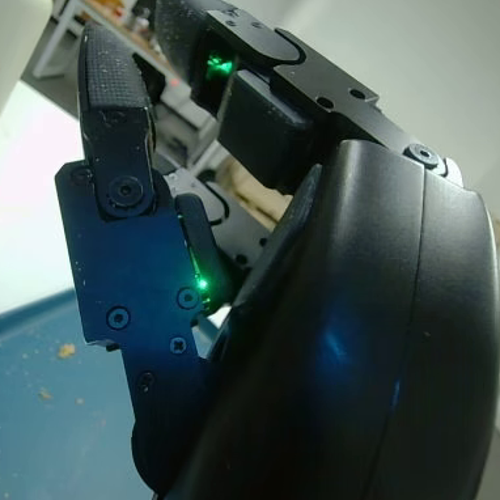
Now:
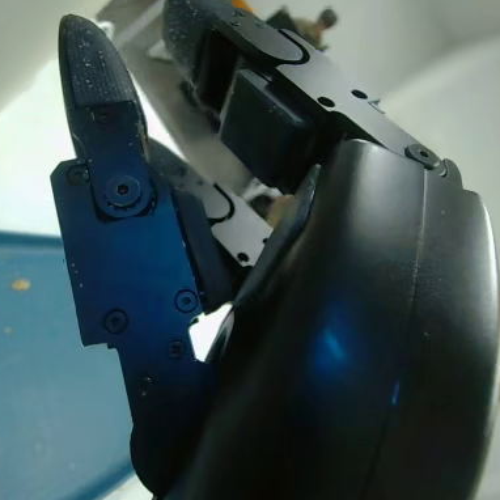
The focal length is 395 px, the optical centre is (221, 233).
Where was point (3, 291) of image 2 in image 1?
[54, 364]
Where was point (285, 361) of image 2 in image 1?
on the gripper
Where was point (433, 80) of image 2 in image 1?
[316, 1]
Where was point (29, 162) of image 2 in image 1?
[5, 225]
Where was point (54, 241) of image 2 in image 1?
[73, 293]
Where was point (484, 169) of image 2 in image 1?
[391, 67]
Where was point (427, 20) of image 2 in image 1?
out of view
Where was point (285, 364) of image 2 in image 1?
on the gripper
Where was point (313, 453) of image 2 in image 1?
on the gripper
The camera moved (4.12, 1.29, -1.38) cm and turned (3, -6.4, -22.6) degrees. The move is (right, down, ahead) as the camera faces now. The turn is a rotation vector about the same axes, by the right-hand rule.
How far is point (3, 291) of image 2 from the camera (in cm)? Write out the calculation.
In image 1: (54, 364)
Lens distortion: small
Corrected for the turn = (54, 364) rotated by (-3, 6.4, 22.6) degrees = (61, 316)
Disparity in x = 61 − 3 = 58 px
Pixels from centre = 61 − 221 = -160 px
Depth = (focal length × move right − pixels from centre × move ahead) ÷ disparity = (395 × 4.12 − (-160) × (-1.38)) ÷ 58 = (1627.4 − 220.8) ÷ 58 = 1406.6 ÷ 58 = 24.3 cm
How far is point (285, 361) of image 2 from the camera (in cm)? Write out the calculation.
In image 1: it moves with the camera, so can't triangulate
Depth by eye ≈ 5.3 cm
